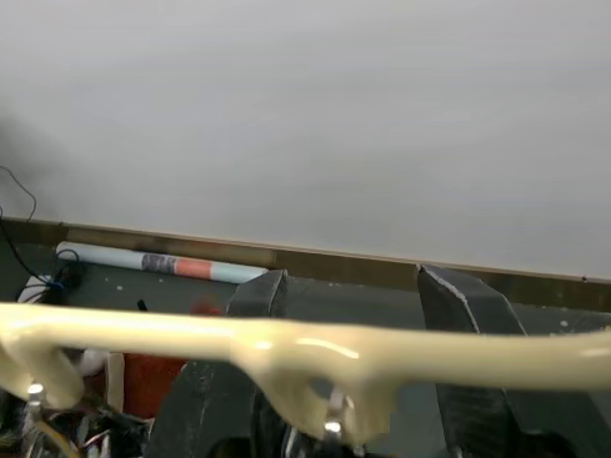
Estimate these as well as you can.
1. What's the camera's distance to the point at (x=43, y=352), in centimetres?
6.4
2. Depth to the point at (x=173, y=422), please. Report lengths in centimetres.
6.1
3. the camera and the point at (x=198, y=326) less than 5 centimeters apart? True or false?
False
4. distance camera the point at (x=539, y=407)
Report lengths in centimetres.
6.5
